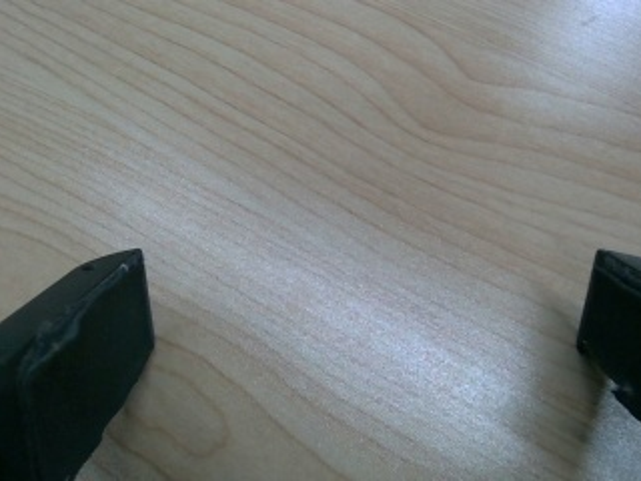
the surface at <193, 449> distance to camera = 3.5 inches
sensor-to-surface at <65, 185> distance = 4.6 inches
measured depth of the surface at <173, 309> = 4.0 inches
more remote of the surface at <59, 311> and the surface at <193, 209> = The surface at <193, 209>
